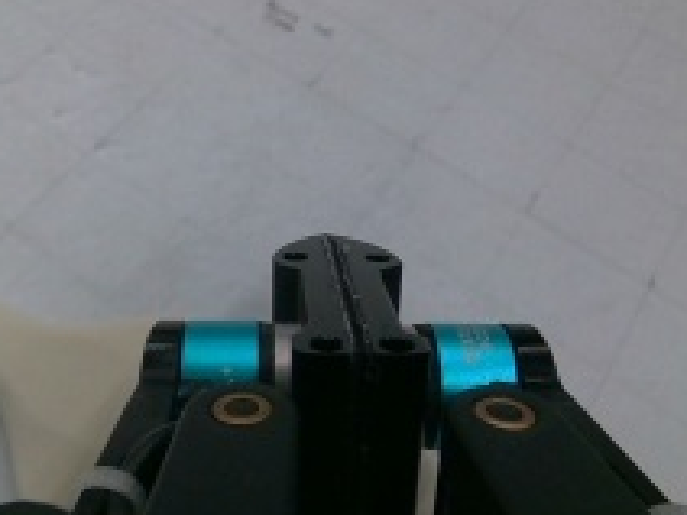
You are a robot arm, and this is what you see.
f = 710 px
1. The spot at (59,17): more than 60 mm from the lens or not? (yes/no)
yes
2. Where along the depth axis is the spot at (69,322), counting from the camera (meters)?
0.110 m
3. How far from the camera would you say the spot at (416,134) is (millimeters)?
138 mm
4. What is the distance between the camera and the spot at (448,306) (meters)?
0.122 m
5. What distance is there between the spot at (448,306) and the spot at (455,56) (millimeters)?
57 mm
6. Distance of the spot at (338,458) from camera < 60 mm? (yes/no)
no
